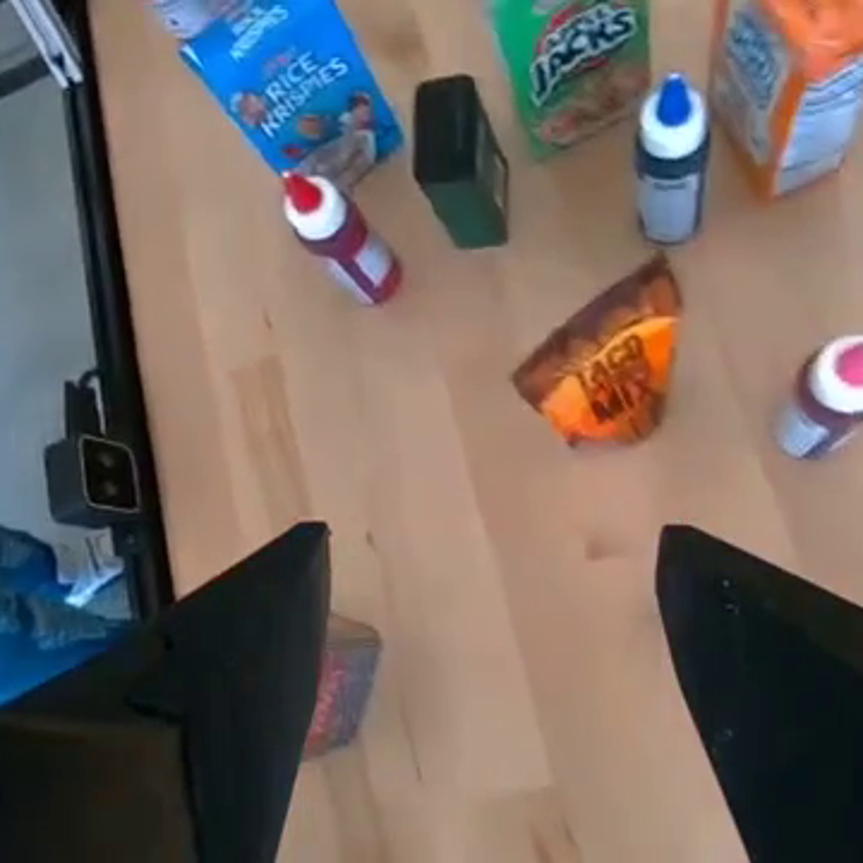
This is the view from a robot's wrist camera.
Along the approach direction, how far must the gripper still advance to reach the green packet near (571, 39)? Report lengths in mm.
About 322 millimetres.
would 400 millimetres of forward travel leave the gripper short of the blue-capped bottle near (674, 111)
No.
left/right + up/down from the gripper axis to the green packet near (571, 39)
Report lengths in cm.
Right: 5.8 centimetres, up: 9.9 centimetres.
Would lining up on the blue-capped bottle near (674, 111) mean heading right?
Yes.
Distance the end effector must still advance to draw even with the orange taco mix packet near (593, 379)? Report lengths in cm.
About 23.5 centimetres.
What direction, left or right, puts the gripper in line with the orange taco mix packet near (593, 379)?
Right.
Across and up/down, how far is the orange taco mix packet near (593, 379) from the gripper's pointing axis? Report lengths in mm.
Right: 62 millimetres, down: 47 millimetres.
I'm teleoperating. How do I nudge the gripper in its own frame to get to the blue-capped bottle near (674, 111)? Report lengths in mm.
Right: 94 millimetres, up: 65 millimetres, forward: 259 millimetres.
